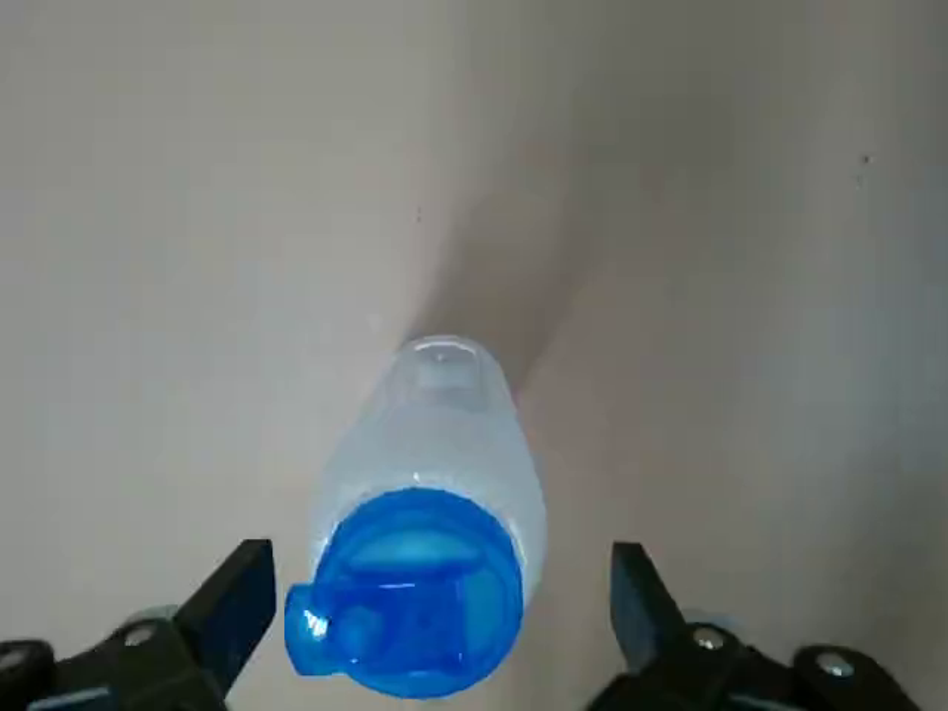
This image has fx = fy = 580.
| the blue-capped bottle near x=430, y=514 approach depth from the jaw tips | 10 mm |
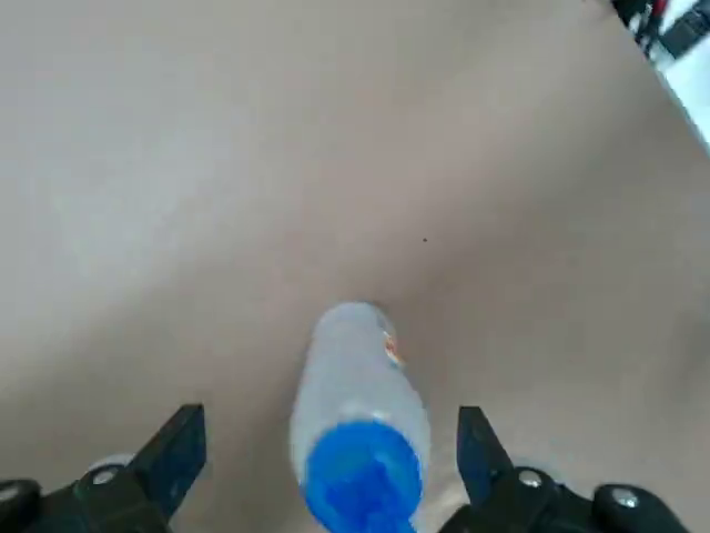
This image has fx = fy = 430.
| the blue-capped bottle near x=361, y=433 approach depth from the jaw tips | 45 mm |
